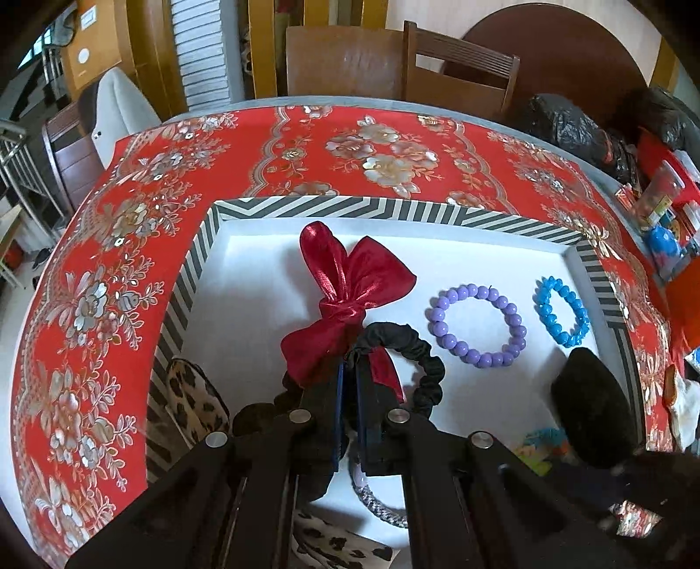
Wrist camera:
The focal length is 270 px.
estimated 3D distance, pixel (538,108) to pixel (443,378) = 81.4 cm.
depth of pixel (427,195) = 24.0 cm.
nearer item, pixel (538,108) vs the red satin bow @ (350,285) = The red satin bow @ (350,285).
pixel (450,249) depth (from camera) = 19.9 cm.
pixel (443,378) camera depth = 14.9 cm.
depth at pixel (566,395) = 12.7 cm.
